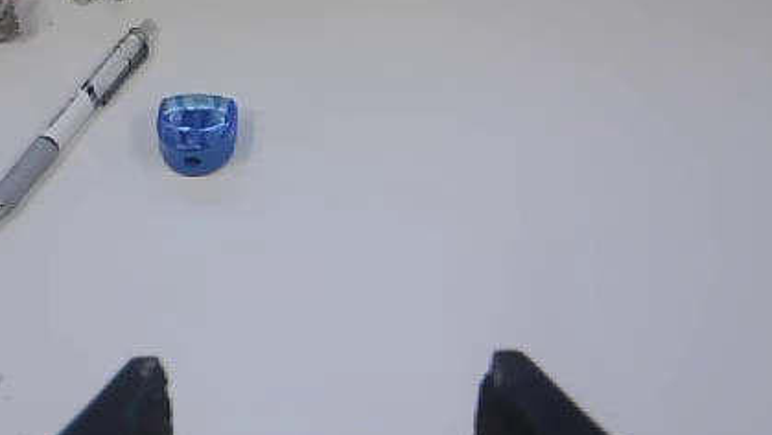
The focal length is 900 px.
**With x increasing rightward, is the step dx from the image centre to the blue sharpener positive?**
No.

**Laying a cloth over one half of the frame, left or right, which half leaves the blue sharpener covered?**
Left.

